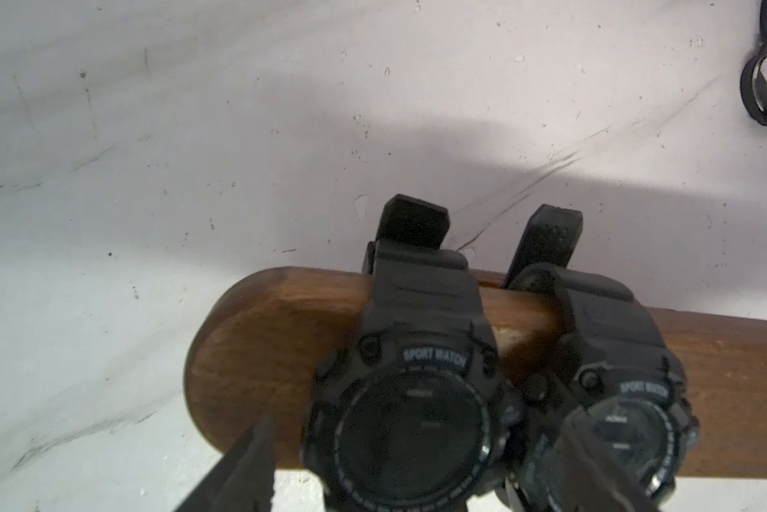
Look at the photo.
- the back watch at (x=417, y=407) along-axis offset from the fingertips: 0.7cm
